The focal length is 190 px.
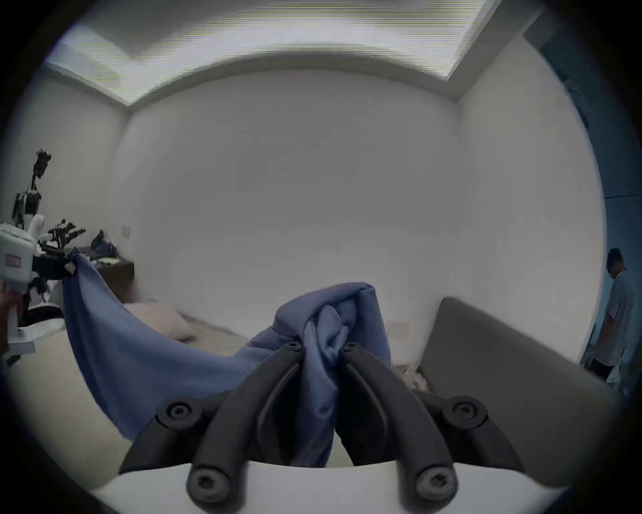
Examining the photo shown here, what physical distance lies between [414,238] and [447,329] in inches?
19.98

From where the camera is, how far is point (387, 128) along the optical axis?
2.899ft

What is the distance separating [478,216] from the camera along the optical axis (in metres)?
0.754

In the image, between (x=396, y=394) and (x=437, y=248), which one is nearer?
(x=396, y=394)

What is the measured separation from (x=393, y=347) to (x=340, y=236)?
0.707 m

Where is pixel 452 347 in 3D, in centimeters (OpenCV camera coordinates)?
(62.2, 42.4, 69.5)

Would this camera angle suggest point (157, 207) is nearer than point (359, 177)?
No

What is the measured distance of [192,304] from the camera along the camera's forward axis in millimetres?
1064

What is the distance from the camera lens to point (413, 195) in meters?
0.905

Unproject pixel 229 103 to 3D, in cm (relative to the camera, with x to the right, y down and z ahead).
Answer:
(-63.2, -106.7, 93.6)

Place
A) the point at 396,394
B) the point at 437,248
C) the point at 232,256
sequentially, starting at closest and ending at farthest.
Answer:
the point at 396,394 → the point at 437,248 → the point at 232,256

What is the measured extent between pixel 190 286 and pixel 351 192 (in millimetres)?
1145

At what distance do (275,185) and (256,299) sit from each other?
63.7 centimetres

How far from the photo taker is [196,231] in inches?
40.05

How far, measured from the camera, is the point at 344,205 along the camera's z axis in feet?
3.084

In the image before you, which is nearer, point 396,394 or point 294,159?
point 396,394

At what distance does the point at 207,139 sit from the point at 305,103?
0.688m

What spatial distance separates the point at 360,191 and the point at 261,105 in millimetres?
860

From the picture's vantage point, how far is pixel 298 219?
96.4cm

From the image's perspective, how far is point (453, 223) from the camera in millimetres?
893

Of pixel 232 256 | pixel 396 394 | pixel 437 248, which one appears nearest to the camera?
pixel 396 394

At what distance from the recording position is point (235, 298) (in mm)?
1031

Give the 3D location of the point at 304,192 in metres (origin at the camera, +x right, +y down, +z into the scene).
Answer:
(-0.086, -0.339, 0.950)
